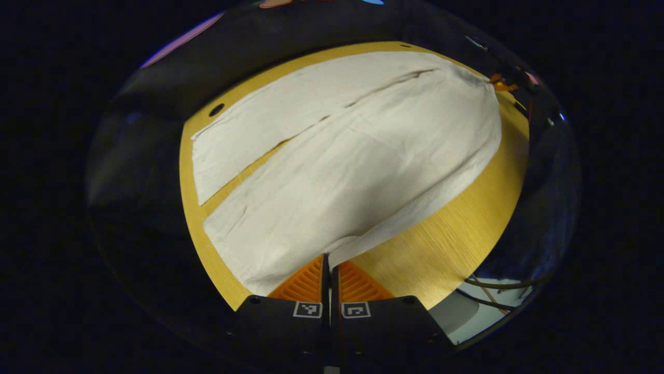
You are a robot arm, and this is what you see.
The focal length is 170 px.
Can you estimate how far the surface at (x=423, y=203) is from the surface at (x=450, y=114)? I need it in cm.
Around 20.8 cm.
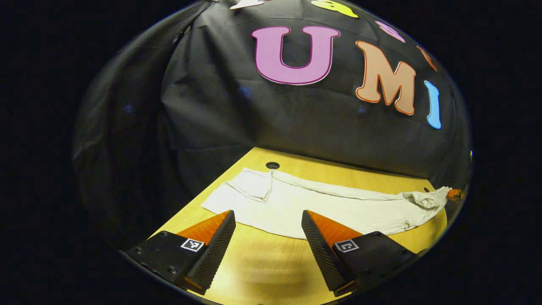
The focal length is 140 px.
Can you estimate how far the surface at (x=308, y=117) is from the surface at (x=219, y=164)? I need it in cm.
Around 47.4 cm.
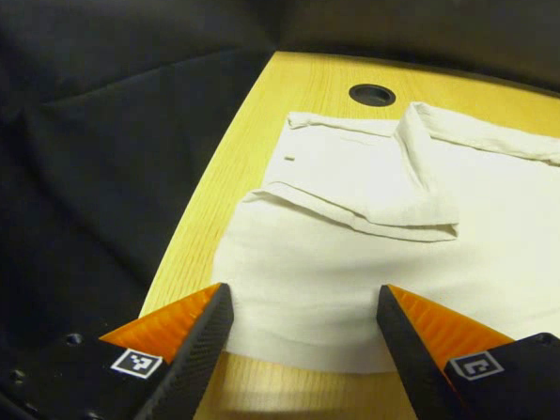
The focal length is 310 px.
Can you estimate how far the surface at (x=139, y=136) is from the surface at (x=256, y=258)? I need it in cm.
Around 30.6 cm.
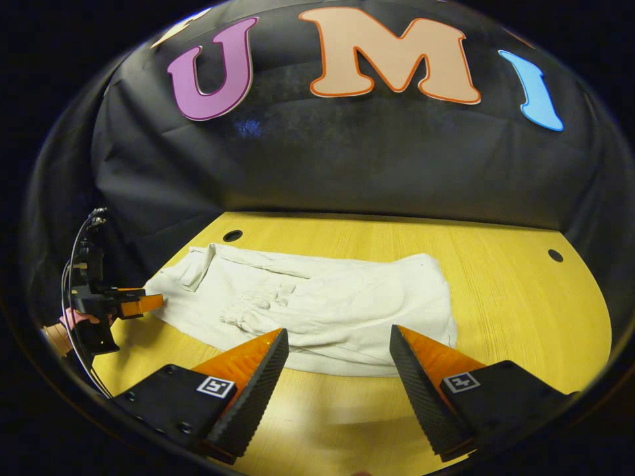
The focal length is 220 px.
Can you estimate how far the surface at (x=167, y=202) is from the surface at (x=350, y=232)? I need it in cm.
Around 72.1 cm.
